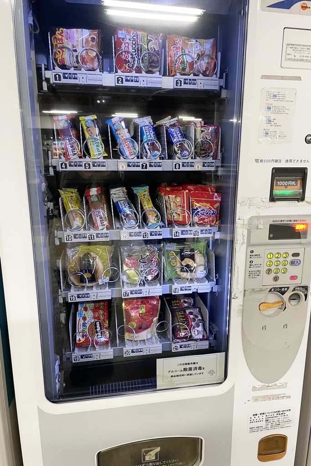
how long the white paper sign at (190,370) is?

0.202 m

In this picture, how far from the camera is the snack package at (76,48)?

1.104 m

Tell me the distance between the red snack package at (188,51) and the white paper sign at (190,370).

0.933 m

How wide does the red snack package at (188,51) measure?

0.140 m

Judging by the image, how wide do you think the snack package at (76,48) is?

0.141 m

Need depth of the red snack package at (188,51) from the camera.

1.167 m

What's the depth to the white paper sign at (190,370)?

1.192 m

